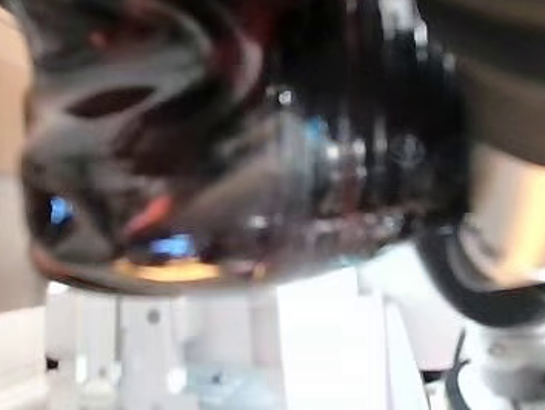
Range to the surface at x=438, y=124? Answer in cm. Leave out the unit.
10.0

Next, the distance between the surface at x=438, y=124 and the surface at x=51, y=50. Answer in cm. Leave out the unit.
8.0

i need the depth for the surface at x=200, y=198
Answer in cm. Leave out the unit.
9.4

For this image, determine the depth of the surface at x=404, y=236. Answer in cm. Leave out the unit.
11.0

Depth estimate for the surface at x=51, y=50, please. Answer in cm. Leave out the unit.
9.2

